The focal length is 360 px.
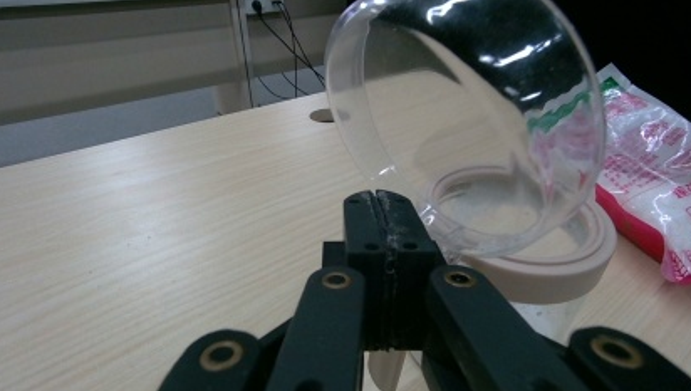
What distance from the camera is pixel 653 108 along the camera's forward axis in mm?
318

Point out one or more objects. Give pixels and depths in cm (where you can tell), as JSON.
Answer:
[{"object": "clear domed plastic lid", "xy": [463, 119]}, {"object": "beige-rimmed jar", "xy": [545, 271], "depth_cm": 12.6}]

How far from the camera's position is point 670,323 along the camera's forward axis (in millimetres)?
217

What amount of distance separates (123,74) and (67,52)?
0.160 meters

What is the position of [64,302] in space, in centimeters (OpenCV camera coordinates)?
(-17.2, 6.6, 22.0)

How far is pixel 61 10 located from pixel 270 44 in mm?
670

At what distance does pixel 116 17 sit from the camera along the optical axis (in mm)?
1171

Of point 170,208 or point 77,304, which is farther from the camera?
point 170,208

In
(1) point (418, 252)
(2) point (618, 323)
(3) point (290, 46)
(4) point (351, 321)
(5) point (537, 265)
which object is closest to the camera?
(4) point (351, 321)

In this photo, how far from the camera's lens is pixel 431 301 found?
71 millimetres

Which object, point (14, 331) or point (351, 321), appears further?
point (14, 331)

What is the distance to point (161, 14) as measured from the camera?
1228 millimetres

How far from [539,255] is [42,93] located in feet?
5.020

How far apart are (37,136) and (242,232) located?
183.1 centimetres

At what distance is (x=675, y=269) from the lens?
22.3cm

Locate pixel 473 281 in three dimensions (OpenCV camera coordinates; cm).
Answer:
(2.5, 1.7, 7.2)

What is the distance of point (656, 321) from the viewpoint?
218 millimetres

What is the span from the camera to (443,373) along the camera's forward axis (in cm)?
7.2
